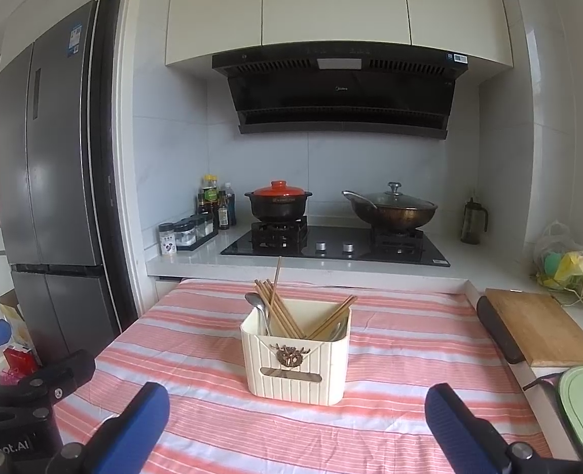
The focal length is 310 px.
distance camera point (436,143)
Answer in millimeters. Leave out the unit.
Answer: 1256
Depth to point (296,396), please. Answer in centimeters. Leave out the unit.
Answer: 44.6
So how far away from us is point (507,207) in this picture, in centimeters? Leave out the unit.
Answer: 94.0
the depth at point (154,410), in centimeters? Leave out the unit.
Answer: 9.5
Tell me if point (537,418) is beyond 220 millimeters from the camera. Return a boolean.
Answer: True
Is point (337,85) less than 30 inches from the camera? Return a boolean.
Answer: False
